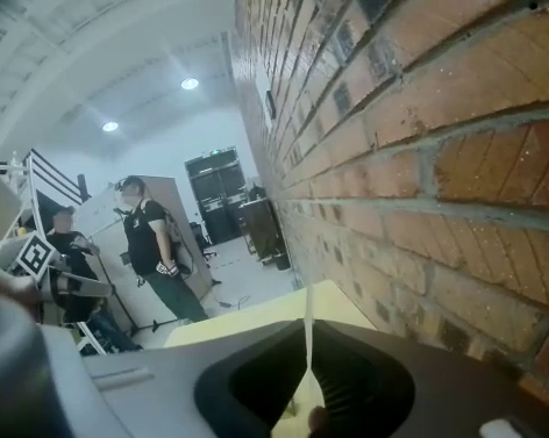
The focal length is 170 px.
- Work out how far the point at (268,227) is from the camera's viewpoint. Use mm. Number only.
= 2755
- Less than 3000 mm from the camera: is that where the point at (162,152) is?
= nope
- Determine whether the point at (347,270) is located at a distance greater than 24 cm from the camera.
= yep
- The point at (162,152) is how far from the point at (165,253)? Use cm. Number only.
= 456
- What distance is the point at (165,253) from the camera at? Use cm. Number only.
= 147
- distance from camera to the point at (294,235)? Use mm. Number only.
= 1189
